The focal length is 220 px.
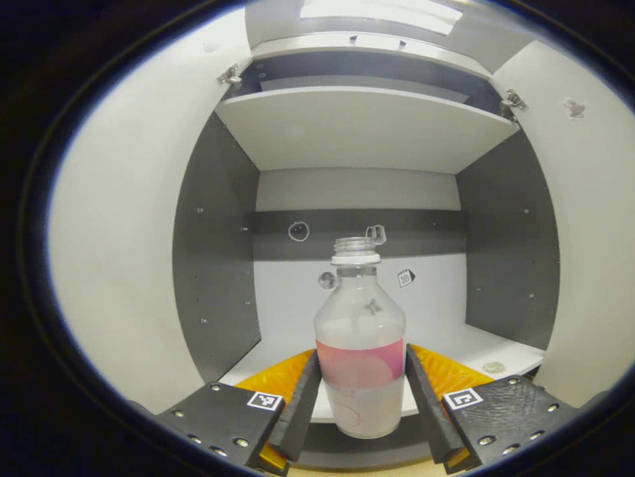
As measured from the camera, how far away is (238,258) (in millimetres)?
383

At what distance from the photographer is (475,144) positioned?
0.985 feet

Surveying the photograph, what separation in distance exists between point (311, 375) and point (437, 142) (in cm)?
45.7

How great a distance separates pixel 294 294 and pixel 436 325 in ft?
1.16

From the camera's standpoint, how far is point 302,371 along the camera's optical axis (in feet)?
0.36

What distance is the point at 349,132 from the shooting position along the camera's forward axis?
33.6 centimetres

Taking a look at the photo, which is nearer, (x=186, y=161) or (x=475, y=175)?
(x=186, y=161)

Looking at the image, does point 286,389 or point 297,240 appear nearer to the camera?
point 286,389

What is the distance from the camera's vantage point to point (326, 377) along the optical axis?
0.12m

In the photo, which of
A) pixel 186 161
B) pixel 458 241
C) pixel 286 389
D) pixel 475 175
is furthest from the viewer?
pixel 458 241

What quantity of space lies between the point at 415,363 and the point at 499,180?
0.42 metres

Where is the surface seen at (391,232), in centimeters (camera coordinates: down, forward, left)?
(-1.5, 45.0, -16.5)

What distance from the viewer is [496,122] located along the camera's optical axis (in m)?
0.21

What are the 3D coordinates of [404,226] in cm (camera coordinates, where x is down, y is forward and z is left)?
(-3.3, 45.0, -19.6)

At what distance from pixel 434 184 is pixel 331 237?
0.30 metres

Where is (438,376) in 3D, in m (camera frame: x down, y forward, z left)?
(0.089, 0.079, -0.062)

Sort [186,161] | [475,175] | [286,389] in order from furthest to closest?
1. [475,175]
2. [186,161]
3. [286,389]

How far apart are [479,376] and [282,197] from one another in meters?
0.48

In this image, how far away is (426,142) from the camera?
0.34 meters

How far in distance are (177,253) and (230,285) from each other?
0.15 meters

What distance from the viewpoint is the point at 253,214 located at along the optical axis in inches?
18.34

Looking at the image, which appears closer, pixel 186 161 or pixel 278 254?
pixel 186 161

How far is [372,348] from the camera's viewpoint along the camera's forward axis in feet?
0.34
